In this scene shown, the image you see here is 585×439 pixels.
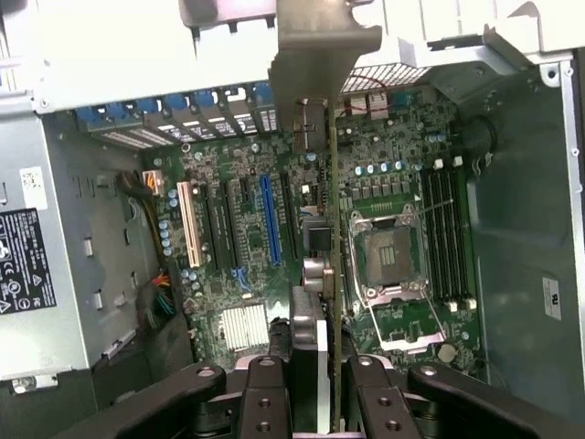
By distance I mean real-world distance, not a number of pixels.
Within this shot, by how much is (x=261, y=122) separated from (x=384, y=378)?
0.257m

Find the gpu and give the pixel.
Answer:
(315, 55)

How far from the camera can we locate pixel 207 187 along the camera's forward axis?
1.194 feet

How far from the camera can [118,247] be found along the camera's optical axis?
0.975 ft

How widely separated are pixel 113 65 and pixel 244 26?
0.669ft

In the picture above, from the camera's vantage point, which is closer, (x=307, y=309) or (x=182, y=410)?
(x=182, y=410)

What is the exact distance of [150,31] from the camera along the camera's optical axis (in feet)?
1.228

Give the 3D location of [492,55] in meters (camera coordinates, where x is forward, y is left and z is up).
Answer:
(0.234, -0.132, 0.111)

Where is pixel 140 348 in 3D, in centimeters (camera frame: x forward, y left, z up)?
(26.4, 11.2, -9.2)

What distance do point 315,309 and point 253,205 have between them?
253mm

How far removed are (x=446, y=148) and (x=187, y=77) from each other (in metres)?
0.271

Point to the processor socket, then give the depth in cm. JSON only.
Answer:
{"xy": [393, 251], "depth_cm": 37.6}

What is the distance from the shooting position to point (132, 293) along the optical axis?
12.22 inches

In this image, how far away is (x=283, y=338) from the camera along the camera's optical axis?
0.134 meters

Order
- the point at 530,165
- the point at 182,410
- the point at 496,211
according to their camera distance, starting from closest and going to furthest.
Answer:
the point at 182,410, the point at 530,165, the point at 496,211

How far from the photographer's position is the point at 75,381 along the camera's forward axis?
231 mm

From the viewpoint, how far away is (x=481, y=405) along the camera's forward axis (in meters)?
0.084

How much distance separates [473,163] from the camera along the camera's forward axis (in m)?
0.354

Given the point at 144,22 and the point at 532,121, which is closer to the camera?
the point at 532,121

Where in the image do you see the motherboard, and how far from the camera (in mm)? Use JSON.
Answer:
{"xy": [228, 265], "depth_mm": 375}
